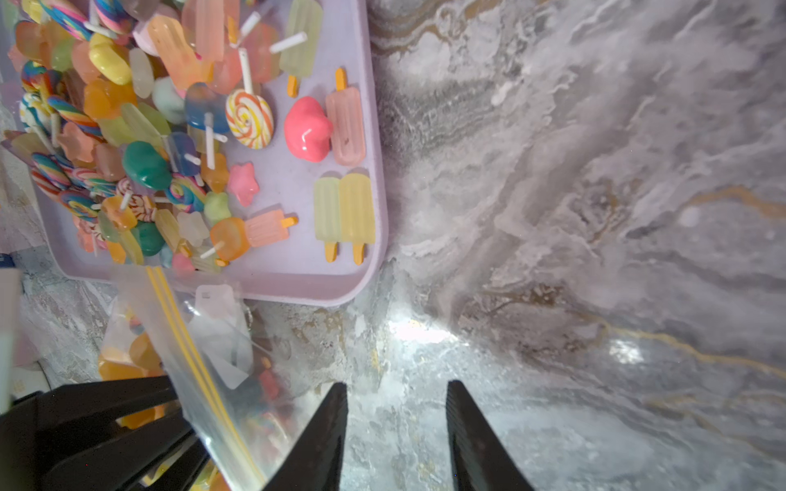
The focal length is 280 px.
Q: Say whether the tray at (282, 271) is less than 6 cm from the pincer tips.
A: Nope
